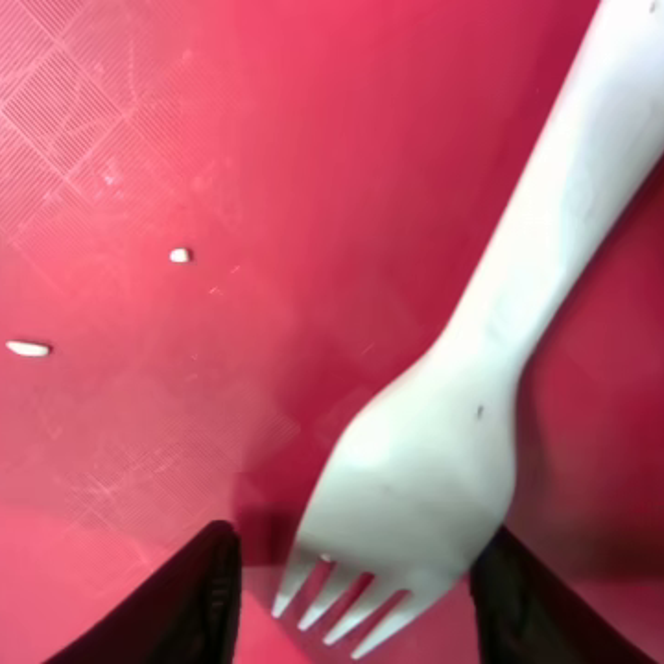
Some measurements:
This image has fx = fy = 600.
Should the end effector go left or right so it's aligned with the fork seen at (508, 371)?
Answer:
right
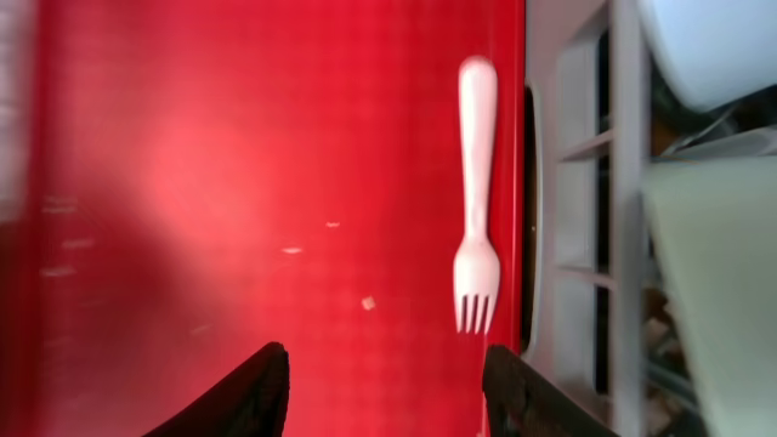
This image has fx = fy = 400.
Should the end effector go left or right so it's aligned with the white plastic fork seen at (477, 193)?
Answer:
right
